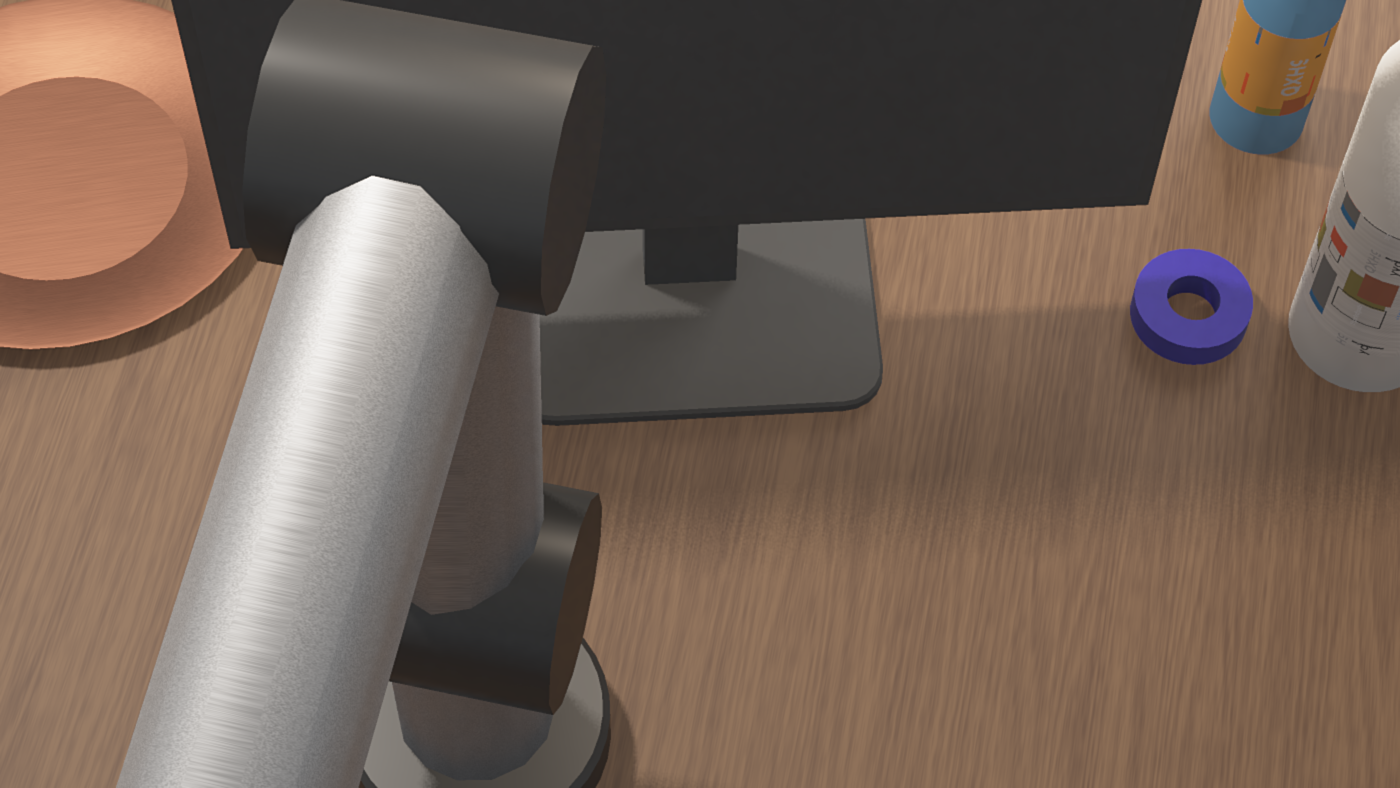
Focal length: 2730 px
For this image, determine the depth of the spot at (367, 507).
About 1.00 metres
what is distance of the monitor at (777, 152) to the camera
About 1.52 metres
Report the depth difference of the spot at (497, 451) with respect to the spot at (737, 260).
About -0.46 metres
